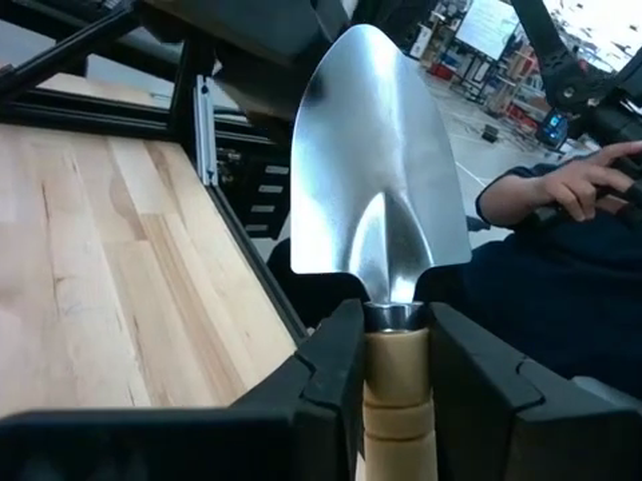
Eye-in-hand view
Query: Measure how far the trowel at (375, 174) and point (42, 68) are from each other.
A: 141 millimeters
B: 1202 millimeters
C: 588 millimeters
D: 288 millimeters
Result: C
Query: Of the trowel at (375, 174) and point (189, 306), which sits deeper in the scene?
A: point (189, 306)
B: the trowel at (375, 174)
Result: A
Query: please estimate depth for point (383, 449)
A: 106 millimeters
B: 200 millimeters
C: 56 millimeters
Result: A
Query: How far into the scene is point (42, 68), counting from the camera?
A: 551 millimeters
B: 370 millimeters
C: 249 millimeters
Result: A
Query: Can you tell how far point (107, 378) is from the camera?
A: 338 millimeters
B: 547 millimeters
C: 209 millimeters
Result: A
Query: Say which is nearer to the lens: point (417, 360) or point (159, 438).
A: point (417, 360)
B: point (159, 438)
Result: B
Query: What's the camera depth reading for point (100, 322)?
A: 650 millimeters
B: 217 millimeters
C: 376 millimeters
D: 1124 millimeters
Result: C
